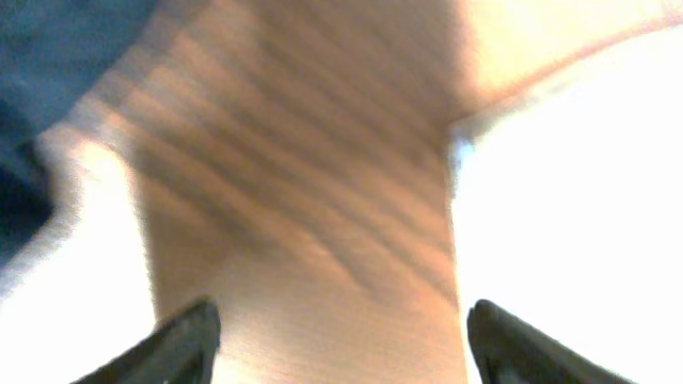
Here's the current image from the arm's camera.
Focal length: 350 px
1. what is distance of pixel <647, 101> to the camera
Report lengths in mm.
189 mm or so.
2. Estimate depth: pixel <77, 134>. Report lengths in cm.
Around 10.2 cm.
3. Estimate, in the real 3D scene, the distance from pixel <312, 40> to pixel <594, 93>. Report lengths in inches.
roughly 5.8 in
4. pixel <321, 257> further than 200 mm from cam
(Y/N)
N
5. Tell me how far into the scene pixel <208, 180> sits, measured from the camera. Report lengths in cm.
Somewhere near 11.6 cm.
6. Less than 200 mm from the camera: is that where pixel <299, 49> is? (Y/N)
Y
